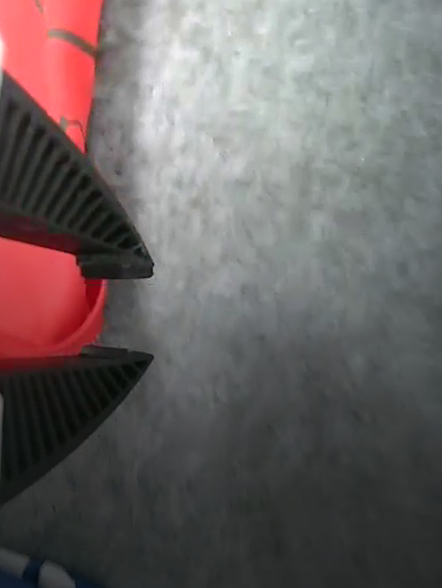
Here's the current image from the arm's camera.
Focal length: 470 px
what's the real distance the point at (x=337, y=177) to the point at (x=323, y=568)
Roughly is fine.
126 mm
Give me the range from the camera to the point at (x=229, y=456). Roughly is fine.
159 mm
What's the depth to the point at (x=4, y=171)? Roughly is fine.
80 mm
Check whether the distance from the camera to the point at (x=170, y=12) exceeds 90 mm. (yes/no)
yes
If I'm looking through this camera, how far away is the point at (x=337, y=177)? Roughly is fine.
154 mm
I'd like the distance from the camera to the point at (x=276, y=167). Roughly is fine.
158 mm
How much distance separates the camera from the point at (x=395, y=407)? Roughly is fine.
149 mm
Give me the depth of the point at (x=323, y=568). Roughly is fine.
152 mm
